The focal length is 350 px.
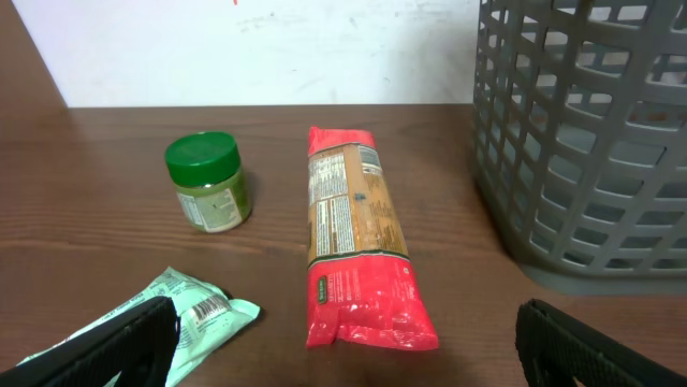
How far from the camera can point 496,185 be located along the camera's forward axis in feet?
1.07

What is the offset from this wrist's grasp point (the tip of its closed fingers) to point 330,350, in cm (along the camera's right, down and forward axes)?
(-1.1, 7.9, 15.6)

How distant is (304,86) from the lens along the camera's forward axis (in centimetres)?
59.9

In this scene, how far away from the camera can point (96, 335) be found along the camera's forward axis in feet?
0.23

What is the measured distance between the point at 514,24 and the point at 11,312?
456mm

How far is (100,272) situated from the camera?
0.32 metres

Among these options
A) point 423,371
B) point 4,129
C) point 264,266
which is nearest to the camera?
point 423,371

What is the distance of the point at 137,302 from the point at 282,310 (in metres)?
0.10

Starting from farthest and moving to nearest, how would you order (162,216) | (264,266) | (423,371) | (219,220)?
(162,216), (219,220), (264,266), (423,371)

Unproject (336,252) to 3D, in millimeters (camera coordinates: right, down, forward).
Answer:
(-8, 47, 286)

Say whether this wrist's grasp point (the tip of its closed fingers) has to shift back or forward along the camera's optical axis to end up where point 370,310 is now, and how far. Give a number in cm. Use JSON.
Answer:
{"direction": "forward", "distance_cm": 14.9}

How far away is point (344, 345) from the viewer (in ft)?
0.83

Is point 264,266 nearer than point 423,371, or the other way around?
point 423,371

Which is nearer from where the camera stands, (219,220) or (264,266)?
(264,266)

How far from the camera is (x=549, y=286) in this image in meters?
0.29

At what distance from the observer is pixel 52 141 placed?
535 millimetres

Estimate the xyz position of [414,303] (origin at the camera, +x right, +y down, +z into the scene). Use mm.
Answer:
(50, 80, 255)

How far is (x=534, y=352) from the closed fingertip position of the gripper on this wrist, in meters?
0.05

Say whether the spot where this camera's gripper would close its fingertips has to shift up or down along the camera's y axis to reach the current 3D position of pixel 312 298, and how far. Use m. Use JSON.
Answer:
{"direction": "down", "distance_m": 0.044}

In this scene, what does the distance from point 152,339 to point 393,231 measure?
0.802 ft

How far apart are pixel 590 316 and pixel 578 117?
164 millimetres

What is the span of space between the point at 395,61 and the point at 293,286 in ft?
1.37

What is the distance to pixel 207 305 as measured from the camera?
0.789 feet

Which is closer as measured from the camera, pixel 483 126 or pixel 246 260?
pixel 246 260

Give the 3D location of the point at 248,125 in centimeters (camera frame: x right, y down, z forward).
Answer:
(-15.6, -11.0, 55.8)

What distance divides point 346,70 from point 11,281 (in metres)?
0.49

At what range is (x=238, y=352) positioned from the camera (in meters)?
0.25
